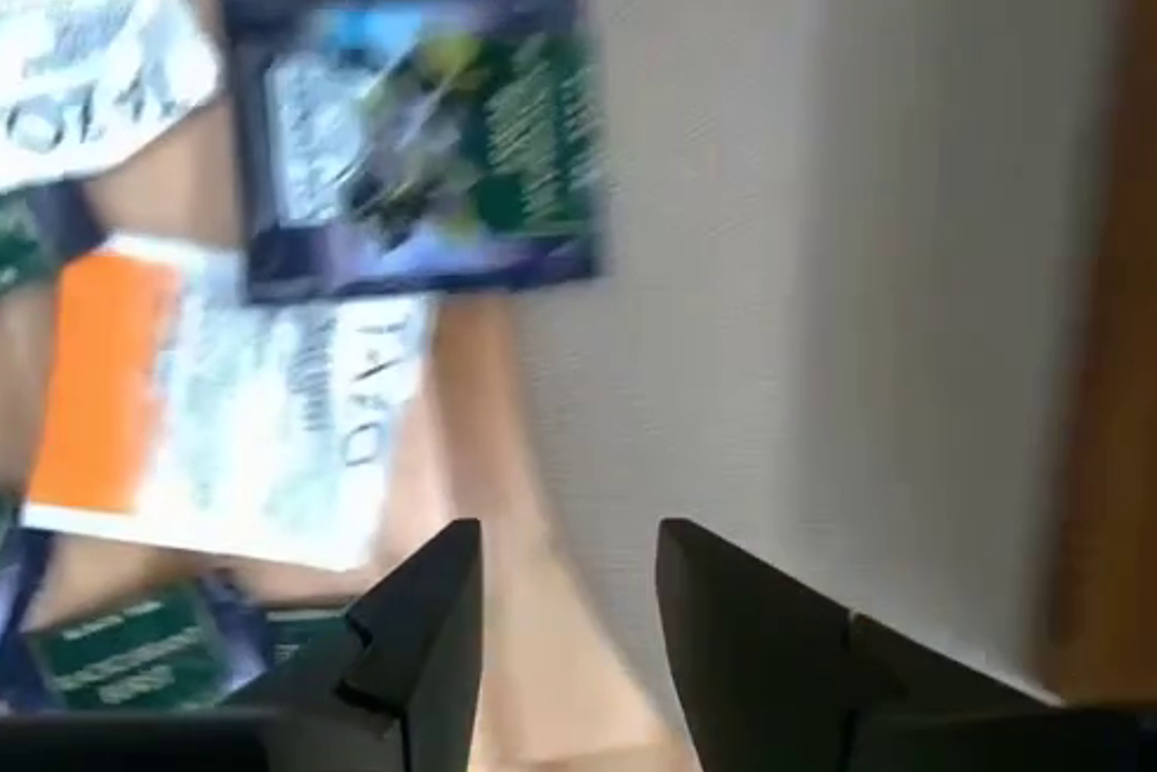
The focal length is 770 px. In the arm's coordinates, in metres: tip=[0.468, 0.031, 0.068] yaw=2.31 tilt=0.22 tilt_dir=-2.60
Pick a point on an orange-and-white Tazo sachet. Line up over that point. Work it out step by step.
Orange-and-white Tazo sachet: at (226, 406)
Spot straight below the gripper: (539, 456)
Offset right in the picture ≈ -0.071 m
Offset up in the picture ≈ 0.013 m
Picture right, in the arm's axes = (cos(yaw), sin(yaw)) = (cos(2.31), sin(2.31)) = (-0.674, 0.739)
Picture up, in the arm's axes = (-sin(yaw), cos(yaw)) = (-0.739, -0.674)
Move = offset right · picture right + offset up · picture up = -0.071 · (-0.674, 0.739) + 0.013 · (-0.739, -0.674) = (0.038, -0.061) m
New position = tip + move = (0.468, 0.031) + (0.038, -0.061) = (0.506, -0.030) m
Distance to move = √(0.038² + (-0.061)²) = 0.072 m
Lined up already (within 0.02 m)? 0.072 ≥ 0.02, so no
